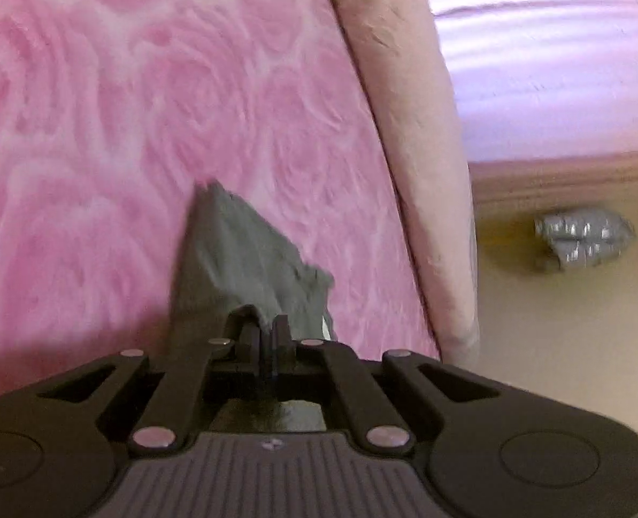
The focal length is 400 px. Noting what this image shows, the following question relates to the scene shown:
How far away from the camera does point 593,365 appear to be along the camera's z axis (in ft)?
5.518

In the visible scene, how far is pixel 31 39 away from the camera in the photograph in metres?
0.099

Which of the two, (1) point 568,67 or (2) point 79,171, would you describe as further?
(1) point 568,67

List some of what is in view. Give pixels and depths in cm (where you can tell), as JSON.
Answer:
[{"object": "long peach bolster", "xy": [413, 142], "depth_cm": 57.9}, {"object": "grey shirt", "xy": [247, 254]}, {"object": "pink rose-patterned bedspread", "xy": [39, 99], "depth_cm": 10.6}]

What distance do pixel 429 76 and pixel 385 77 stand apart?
9.3 cm

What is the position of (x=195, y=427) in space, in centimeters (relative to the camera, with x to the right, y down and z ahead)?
(-2.1, 3.1, 6.6)

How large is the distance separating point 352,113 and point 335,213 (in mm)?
150

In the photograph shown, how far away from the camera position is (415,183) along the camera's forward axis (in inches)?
24.92

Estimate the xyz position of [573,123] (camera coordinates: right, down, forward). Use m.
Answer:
(1.253, -0.623, 1.575)

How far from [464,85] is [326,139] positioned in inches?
58.85

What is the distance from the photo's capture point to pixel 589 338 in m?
1.770

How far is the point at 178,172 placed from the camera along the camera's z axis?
0.181 m

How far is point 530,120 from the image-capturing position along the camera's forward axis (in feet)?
5.307

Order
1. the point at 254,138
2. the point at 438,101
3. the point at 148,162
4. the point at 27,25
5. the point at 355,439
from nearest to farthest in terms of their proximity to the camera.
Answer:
the point at 355,439 → the point at 27,25 → the point at 148,162 → the point at 254,138 → the point at 438,101

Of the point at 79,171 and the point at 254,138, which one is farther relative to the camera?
the point at 254,138

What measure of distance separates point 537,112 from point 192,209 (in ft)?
6.179

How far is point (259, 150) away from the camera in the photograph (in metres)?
0.258

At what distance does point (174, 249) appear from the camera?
17.7 centimetres
